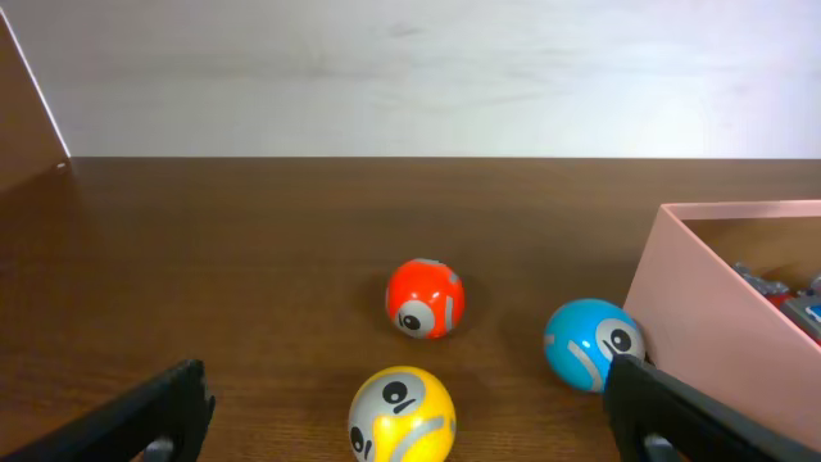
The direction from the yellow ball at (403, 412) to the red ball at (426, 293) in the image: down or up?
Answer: Up
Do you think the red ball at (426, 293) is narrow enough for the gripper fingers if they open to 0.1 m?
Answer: Yep
